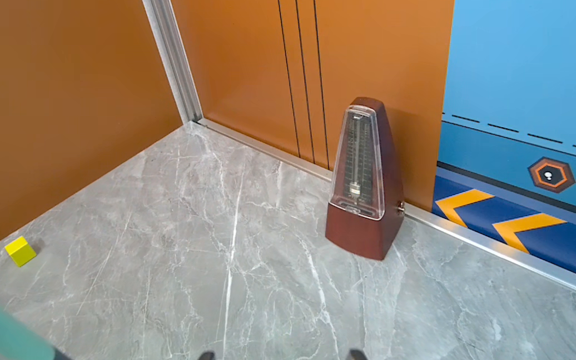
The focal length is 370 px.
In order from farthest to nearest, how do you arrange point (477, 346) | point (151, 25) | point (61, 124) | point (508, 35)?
point (151, 25) > point (61, 124) > point (477, 346) > point (508, 35)

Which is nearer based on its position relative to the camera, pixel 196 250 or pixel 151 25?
pixel 196 250

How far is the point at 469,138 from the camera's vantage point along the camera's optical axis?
499 millimetres

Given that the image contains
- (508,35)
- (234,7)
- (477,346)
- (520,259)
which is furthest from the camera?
(234,7)

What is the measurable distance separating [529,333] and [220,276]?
387 millimetres

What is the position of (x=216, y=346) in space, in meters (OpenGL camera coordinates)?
(-0.089, -0.190, -0.470)

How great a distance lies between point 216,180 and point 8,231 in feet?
1.374

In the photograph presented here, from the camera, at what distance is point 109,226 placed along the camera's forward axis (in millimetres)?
663

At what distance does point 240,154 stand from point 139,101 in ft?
0.908

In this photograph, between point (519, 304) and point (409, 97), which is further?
point (409, 97)

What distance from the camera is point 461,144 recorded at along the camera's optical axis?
20.11 inches

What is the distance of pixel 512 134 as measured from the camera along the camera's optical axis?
457 mm

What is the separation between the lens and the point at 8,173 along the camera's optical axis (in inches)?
27.36

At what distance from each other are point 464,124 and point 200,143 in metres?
0.538

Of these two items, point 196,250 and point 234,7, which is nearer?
point 196,250

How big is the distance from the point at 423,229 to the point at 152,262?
0.416 metres

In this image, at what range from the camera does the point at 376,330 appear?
0.459 meters

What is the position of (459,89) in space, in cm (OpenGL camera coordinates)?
(21.6, 10.8, -47.0)

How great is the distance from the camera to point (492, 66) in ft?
1.411

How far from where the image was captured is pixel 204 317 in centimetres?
50.4

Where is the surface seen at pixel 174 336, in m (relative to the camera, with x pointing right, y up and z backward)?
(-0.145, -0.185, -0.488)

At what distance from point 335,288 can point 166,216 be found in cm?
32.6

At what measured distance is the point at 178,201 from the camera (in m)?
0.689
